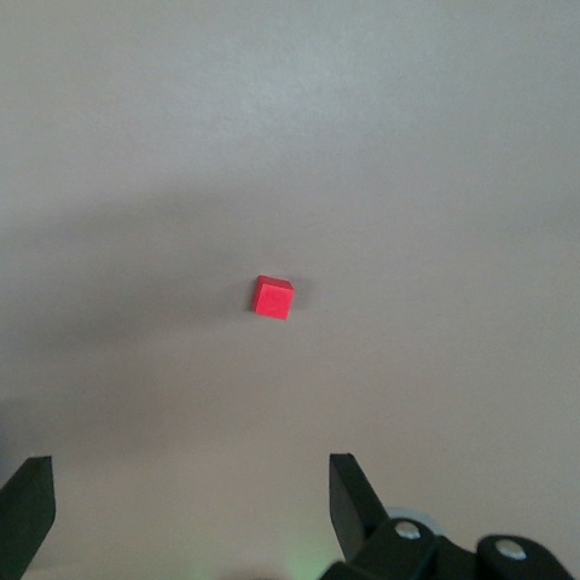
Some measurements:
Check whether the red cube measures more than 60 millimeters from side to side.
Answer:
No
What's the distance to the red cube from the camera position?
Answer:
502 millimeters
